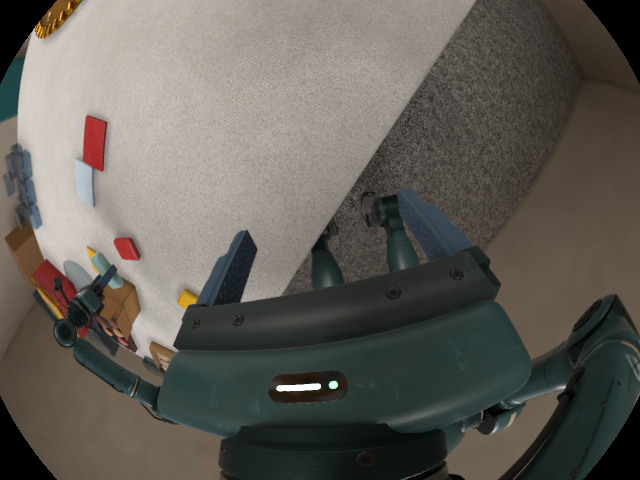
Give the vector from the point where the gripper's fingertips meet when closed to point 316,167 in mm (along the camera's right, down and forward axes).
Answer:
(-8, -112, 207)

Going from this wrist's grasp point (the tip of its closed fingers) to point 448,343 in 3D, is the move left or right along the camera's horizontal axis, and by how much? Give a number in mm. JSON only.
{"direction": "right", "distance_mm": 28}

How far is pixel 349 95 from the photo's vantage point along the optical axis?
28.8cm

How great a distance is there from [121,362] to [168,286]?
2.554 metres

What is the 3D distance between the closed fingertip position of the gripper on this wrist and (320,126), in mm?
239

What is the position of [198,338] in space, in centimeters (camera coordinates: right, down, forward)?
(-4.3, 3.5, 6.2)

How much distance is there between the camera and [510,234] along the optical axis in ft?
3.914

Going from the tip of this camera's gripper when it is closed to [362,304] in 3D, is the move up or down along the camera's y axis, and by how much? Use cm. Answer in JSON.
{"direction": "down", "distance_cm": 3.2}

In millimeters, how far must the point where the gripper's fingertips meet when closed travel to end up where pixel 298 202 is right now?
254

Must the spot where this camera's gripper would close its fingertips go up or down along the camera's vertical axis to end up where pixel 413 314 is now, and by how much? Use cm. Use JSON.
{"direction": "down", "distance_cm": 3.3}

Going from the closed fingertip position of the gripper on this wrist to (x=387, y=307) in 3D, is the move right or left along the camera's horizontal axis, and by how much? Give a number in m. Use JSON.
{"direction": "right", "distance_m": 0.017}

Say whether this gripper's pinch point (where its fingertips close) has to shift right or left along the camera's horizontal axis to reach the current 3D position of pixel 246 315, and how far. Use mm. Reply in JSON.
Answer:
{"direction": "left", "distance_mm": 27}

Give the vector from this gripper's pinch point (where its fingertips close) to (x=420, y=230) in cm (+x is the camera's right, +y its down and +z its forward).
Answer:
(5.3, 0.8, -4.5)

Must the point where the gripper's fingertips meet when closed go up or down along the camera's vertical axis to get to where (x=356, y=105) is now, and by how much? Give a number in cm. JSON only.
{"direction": "up", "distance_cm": 20.4}

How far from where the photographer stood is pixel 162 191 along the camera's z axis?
1.207ft

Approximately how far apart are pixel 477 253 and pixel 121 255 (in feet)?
2.438

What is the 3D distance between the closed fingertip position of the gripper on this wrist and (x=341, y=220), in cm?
112.3

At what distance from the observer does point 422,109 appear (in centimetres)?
88.6

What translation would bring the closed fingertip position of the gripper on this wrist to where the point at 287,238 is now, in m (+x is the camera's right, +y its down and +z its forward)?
(-0.069, 0.011, 0.289)

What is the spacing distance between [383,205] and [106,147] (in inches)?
33.02
